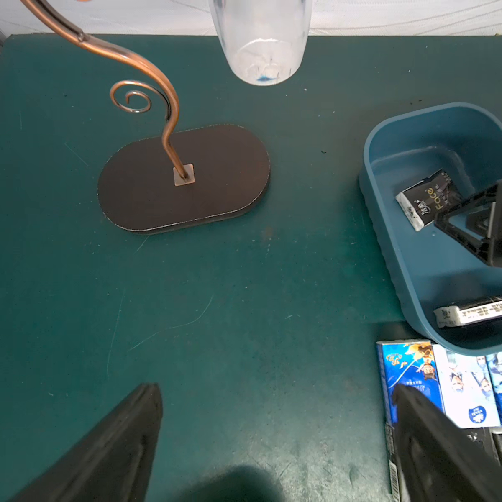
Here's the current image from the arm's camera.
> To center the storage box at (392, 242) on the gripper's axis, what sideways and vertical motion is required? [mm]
Right by 115mm / down by 36mm
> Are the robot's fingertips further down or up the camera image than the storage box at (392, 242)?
Down
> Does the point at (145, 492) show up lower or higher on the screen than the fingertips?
Lower
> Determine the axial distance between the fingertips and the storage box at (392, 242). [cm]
18.6cm
